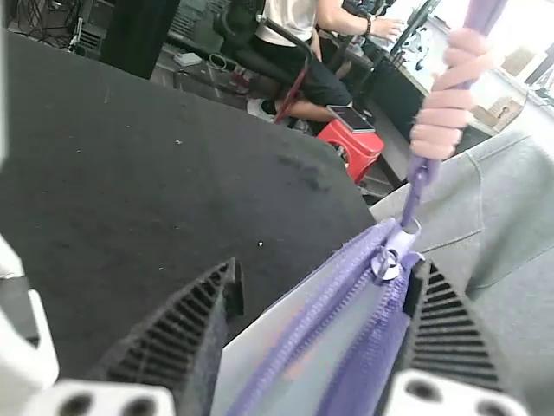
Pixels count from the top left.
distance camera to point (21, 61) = 0.432 meters
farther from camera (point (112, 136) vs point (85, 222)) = point (112, 136)
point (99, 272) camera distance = 0.318 meters
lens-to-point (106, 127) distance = 0.435 meters
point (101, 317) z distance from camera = 0.296 meters
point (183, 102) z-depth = 0.550 meters
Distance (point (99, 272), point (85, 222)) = 0.051 meters
